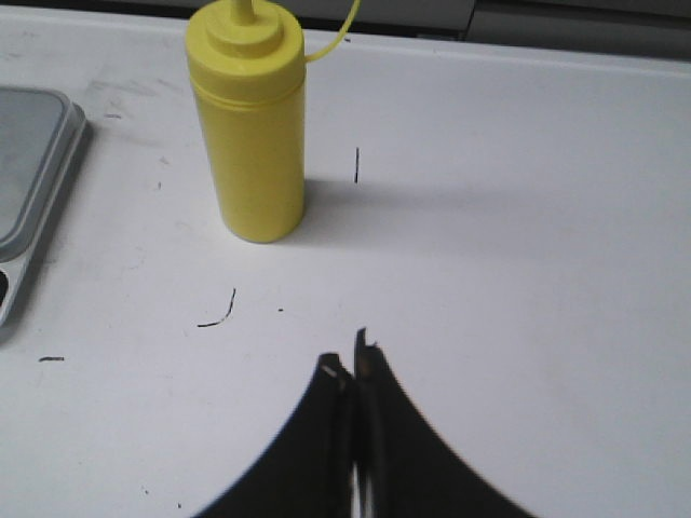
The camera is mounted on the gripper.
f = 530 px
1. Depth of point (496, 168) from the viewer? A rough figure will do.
45 cm
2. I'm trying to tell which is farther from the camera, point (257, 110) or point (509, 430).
point (509, 430)
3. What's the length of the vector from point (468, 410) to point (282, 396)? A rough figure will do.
12 cm
